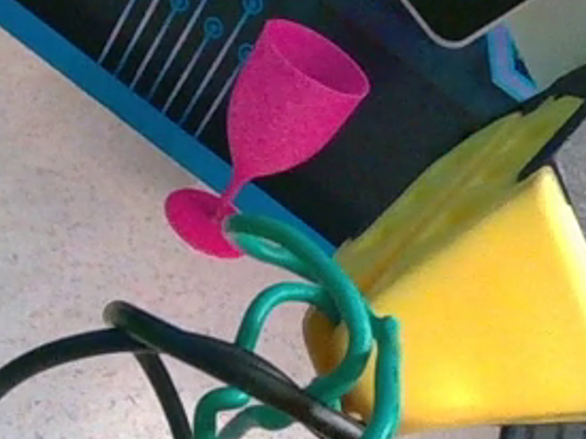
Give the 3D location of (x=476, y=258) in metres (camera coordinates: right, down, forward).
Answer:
(0.024, 0.005, 0.108)

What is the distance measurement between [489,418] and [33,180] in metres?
0.524

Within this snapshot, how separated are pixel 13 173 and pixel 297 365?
0.780 ft

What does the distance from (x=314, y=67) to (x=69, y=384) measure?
0.277 metres

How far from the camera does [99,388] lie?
48.8 centimetres

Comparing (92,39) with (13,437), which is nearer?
(13,437)

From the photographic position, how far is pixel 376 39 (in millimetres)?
663

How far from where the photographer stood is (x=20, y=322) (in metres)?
0.493

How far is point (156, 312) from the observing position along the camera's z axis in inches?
21.97

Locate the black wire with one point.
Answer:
[148, 318]

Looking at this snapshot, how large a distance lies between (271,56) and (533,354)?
0.463 meters

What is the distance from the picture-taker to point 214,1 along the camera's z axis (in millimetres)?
698

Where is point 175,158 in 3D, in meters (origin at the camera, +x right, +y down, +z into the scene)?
(-0.098, -0.052, 0.709)

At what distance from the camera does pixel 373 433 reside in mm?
89

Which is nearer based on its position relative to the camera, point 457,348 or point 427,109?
point 457,348

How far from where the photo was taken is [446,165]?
0.158 metres

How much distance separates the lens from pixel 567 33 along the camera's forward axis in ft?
0.582

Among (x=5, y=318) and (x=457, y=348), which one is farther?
(x=5, y=318)
